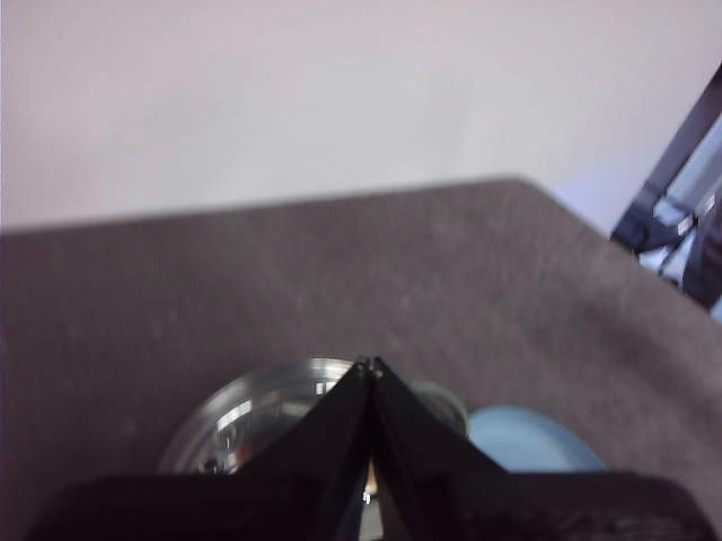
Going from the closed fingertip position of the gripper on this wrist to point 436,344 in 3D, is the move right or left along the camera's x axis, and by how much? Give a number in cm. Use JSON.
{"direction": "right", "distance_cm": 8.9}

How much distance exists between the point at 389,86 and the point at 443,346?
429mm

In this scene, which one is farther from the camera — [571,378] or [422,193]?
[422,193]

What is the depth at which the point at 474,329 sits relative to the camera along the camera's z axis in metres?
0.736

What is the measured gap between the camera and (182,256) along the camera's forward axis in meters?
0.702

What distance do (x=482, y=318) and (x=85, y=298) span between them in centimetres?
52.5

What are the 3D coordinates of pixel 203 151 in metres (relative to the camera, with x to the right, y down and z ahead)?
(-0.237, -0.171, 0.733)

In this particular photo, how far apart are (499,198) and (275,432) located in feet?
2.635

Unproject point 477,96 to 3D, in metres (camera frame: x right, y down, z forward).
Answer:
(0.199, -0.323, 0.948)

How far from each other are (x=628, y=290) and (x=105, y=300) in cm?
83.2

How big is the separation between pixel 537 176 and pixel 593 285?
42.3 cm

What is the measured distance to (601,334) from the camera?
80.1 centimetres

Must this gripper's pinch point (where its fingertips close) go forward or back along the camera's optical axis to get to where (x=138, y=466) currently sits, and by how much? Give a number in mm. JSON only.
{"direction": "forward", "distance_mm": 352}

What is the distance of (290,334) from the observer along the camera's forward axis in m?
0.642

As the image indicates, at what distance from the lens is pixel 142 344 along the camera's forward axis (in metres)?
0.578

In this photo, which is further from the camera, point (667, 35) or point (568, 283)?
point (667, 35)

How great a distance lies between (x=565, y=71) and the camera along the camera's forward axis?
1.032 metres

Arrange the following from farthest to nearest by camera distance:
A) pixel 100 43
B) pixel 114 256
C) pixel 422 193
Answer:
pixel 422 193, pixel 114 256, pixel 100 43

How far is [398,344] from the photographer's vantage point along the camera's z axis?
0.678 metres

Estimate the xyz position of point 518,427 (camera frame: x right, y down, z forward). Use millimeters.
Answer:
(178, 188, 615)

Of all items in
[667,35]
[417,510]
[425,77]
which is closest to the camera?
[417,510]

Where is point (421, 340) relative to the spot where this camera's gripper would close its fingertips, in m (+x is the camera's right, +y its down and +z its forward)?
(0.069, 0.065, 0.568)

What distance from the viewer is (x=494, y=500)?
2.09 inches

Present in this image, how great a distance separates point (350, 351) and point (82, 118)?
431mm

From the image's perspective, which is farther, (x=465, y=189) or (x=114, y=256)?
(x=465, y=189)

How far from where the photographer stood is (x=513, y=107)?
1.022m

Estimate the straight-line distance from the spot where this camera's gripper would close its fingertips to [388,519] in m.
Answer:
0.032
